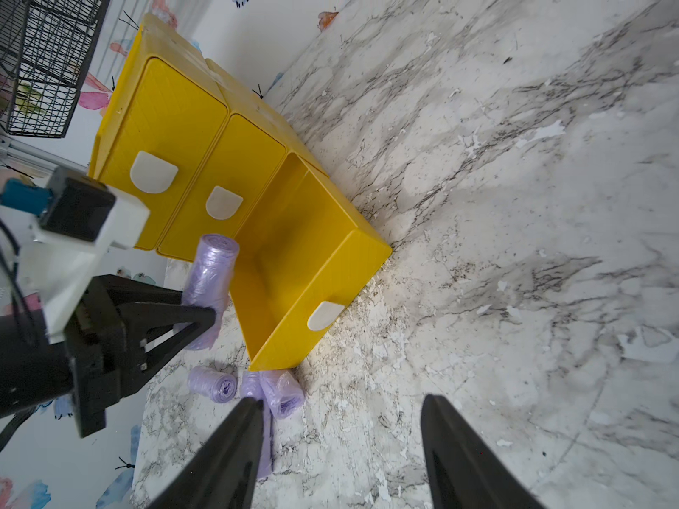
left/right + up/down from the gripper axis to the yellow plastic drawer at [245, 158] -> The gripper should go 10.0 cm to the left and 3.4 cm up.
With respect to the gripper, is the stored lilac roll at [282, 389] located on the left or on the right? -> Left, that's it.
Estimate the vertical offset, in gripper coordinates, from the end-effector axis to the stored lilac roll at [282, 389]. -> In the gripper's frame, the vertical correction needed to align with the stored lilac roll at [282, 389] is 17.0 cm down.
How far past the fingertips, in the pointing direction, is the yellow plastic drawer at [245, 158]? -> 26.3 cm more.
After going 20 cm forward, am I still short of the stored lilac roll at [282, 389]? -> No
